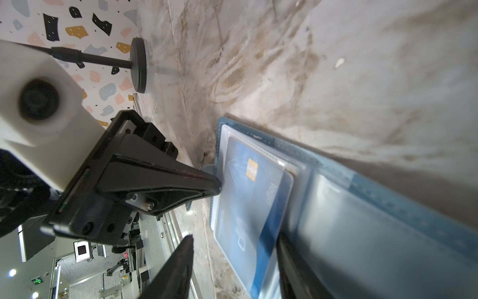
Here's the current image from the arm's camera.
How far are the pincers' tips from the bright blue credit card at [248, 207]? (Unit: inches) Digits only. 0.8
